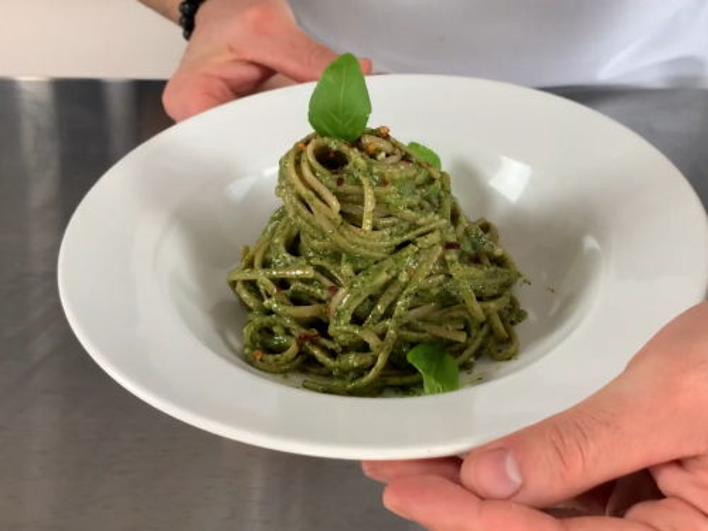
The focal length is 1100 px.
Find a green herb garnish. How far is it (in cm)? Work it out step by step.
Position in the image: (340, 101)
Edge pixels: (336, 138), (346, 54)
Span in the image = √((346 − 336)² + (138 − 54)²) = 85 px
Actual span ≈ 3.5 cm
Depth = focal length × actual span / span in the image = 1100 × 3.5 / 85 = 45.3 cm
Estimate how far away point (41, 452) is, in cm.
48.1
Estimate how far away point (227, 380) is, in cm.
41.6
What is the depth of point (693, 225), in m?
0.457
